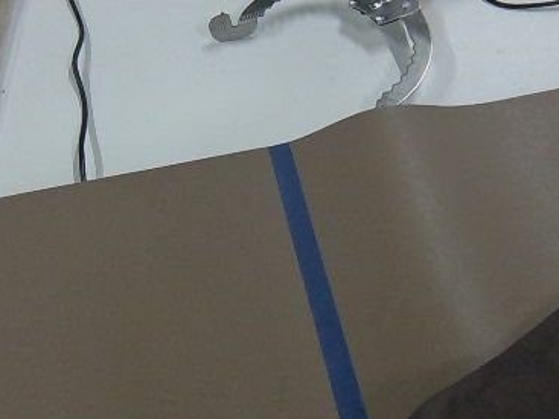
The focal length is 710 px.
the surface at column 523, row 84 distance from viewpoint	49.0 cm
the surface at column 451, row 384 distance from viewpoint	26.5 cm
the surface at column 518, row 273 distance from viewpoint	29.1 cm
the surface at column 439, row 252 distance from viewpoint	29.7 cm
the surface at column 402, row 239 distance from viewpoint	30.1 cm
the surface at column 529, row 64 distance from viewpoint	50.0 cm
